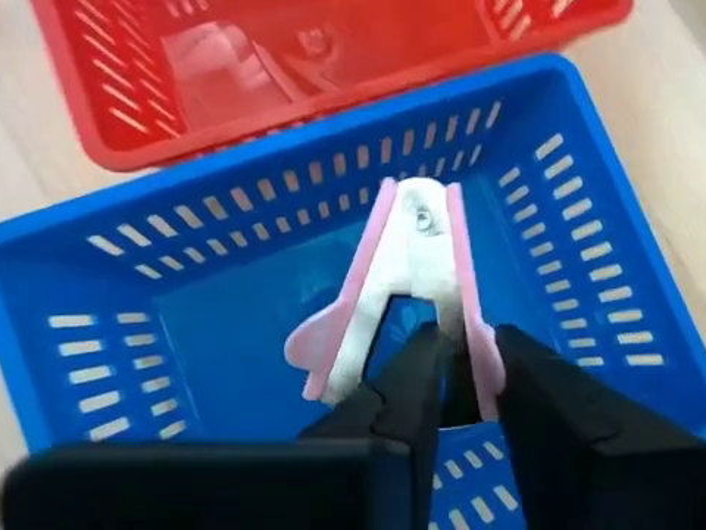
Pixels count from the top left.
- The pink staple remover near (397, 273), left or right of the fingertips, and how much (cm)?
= left by 1.6
